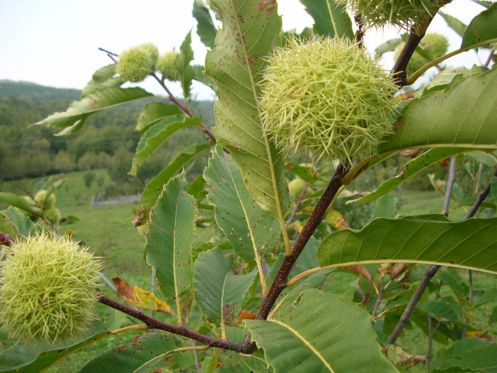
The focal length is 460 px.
The thin twig @ <175, 328> — depth? Answer in centimeters.
24.2 centimetres

Checking: how far is the pale green husk @ <326, 100> from my camera right now? Answer in centimeters.
18.2 centimetres

What distance separates the broad green leaf @ <172, 238> from the camera? Answer in centimeters.
29.5 centimetres

i need the depth for point <236, 127>
Answer in centimeters.
22.2 centimetres

